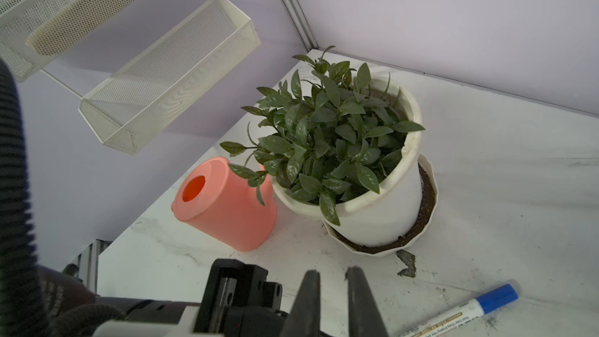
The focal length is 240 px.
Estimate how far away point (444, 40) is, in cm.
40.1
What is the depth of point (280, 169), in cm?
23.0
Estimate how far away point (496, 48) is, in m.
0.348
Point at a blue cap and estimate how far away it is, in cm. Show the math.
Pixel: (505, 295)
Endpoints: (480, 306), (514, 289)
Span in the image = √((514 - 480)² + (306 - 289)²) = 38 px
Real span ≈ 3.4 cm
Depth = focal length · real span / span in the image = 240 · 3.4 / 38 = 21.5 cm
